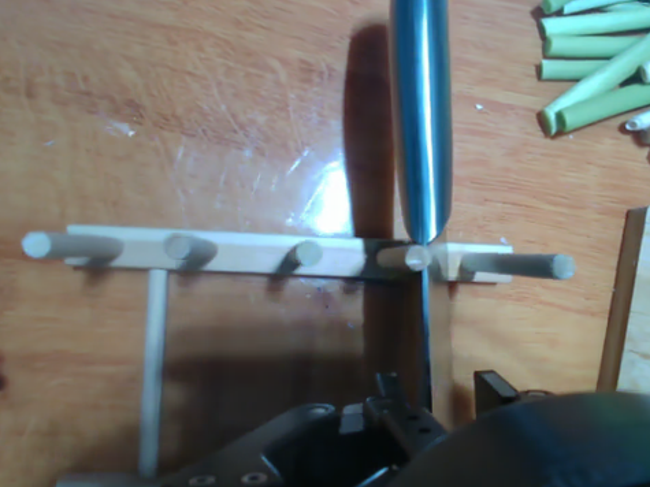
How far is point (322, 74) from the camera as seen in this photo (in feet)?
1.044

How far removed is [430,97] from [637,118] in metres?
0.176

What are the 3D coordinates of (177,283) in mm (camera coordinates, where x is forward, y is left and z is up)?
(307, 73, -20)

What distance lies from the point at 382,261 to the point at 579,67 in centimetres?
15.0

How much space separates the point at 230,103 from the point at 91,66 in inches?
2.75

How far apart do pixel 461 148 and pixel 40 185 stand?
0.694ft

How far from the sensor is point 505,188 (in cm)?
32.4

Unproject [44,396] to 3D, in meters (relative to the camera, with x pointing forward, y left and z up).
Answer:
(0.298, 0.134, -0.073)

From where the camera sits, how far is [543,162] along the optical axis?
326 mm

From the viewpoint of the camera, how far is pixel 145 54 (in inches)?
12.25

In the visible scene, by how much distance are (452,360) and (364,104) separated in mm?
139

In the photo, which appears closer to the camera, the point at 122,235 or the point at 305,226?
the point at 122,235

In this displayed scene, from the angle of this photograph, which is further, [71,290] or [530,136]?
[530,136]

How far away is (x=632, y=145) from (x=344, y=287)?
0.173m

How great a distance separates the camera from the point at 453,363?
0.316 m

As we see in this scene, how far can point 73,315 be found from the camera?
30.2cm

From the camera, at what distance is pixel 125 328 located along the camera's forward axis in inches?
11.95

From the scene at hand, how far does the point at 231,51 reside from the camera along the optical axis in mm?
315

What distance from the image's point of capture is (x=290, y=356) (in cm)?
31.0

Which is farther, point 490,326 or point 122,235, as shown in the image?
point 490,326

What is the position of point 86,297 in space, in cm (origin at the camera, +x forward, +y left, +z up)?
(30.3, 11.6, -2.6)
